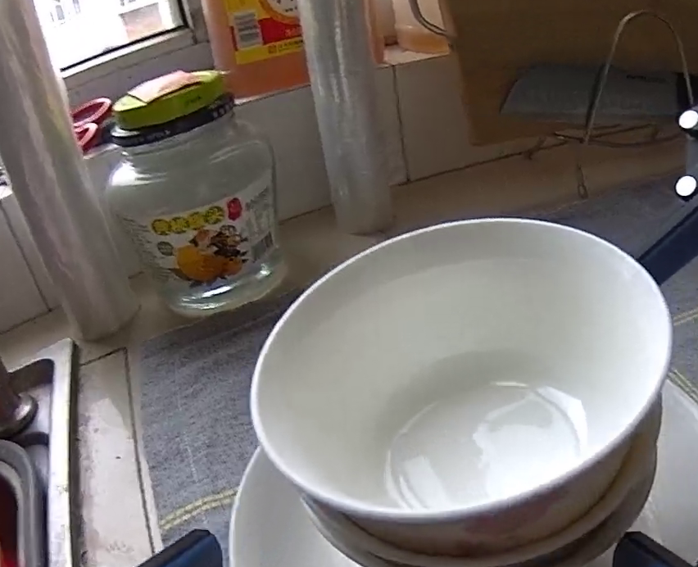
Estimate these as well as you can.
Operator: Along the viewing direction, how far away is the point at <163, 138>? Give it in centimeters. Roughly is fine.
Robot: 34 cm.
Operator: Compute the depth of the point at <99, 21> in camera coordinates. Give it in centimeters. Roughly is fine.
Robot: 51 cm.
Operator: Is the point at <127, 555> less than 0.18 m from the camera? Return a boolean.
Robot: False
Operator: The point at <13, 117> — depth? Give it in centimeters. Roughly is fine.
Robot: 33 cm.
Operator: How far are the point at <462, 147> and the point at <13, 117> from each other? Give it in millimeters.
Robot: 361 mm.
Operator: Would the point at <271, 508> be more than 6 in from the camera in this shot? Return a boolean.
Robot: True
